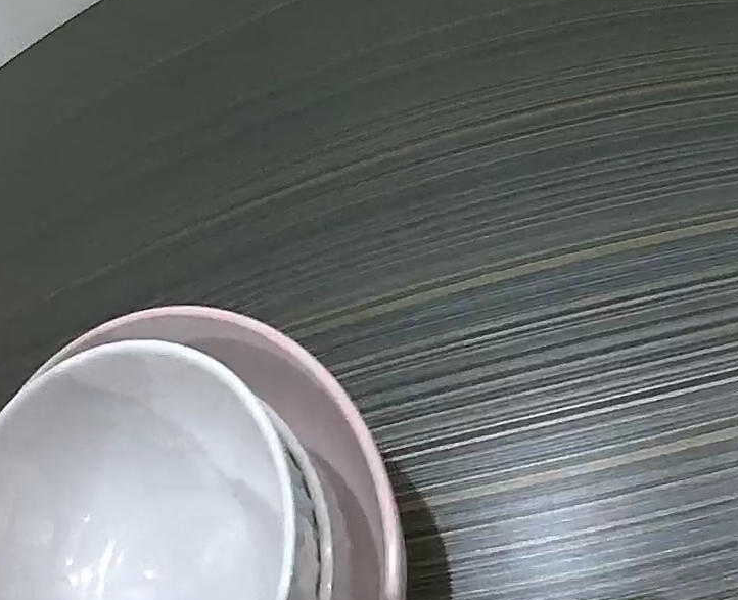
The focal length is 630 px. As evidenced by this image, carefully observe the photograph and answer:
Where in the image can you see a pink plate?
(353, 434)

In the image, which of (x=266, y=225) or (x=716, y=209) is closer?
(x=716, y=209)

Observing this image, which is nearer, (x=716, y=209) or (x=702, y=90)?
(x=716, y=209)

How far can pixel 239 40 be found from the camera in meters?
0.357

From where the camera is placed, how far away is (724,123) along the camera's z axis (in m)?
0.241

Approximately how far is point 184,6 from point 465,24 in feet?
0.678

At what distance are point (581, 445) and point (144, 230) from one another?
0.755 feet

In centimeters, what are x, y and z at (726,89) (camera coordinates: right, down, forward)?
(16.5, -10.6, 24.8)

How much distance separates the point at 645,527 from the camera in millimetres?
185

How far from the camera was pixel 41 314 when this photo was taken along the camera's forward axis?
12.33 inches

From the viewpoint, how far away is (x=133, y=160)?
339mm

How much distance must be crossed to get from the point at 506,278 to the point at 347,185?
0.085 metres

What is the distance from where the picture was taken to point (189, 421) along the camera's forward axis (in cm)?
15.4

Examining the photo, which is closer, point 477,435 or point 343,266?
point 477,435

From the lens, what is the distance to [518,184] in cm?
25.5

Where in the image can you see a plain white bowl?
[129,538]

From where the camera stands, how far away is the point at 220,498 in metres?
0.158

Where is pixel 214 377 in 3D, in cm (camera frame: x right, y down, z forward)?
(-3.4, 1.7, 13.8)

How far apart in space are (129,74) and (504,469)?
13.38 inches
